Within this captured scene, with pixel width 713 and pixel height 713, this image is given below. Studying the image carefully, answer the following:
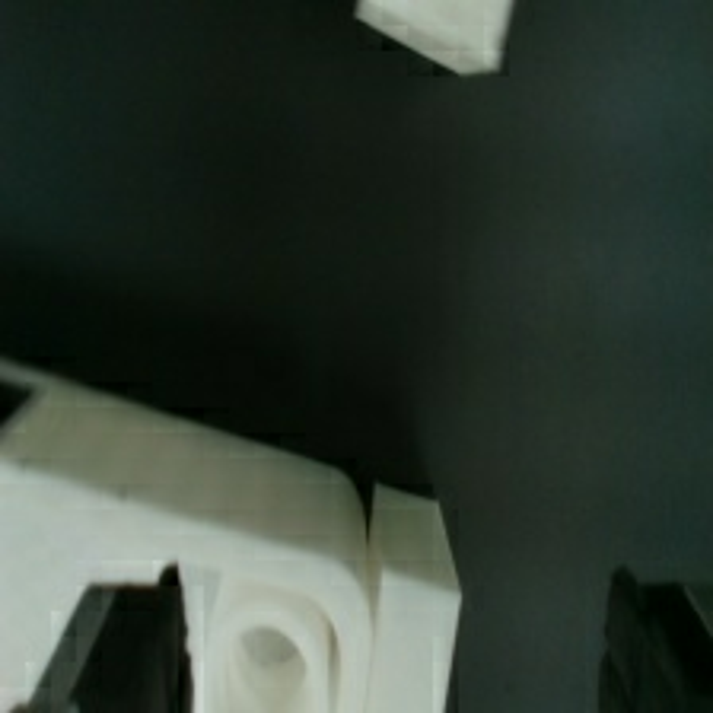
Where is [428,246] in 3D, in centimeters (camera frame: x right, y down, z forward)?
(1.9, -1.7, 14.3)

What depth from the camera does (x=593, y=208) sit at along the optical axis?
144mm

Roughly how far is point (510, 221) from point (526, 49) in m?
0.03

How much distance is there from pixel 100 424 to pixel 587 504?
144 millimetres

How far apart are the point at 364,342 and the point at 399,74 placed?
0.04m

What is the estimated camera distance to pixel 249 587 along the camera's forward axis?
12.7 cm

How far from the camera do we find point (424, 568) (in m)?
0.13

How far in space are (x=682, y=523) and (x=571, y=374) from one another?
49 millimetres

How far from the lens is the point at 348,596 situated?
12.5cm

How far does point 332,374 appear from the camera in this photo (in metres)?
0.15

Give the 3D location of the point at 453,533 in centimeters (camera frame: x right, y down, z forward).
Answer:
(2.9, 3.2, 15.7)

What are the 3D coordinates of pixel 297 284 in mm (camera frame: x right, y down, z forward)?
(-18, -11, 143)

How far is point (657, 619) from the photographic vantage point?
0.242 feet

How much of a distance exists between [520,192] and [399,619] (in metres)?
0.07

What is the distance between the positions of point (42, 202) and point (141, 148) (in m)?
0.03

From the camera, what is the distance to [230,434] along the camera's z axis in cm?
14.8

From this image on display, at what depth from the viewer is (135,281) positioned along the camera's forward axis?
14.0cm

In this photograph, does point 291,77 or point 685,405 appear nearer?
point 291,77

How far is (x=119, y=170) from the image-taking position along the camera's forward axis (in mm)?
136

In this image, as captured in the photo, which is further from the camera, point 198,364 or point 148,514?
point 198,364
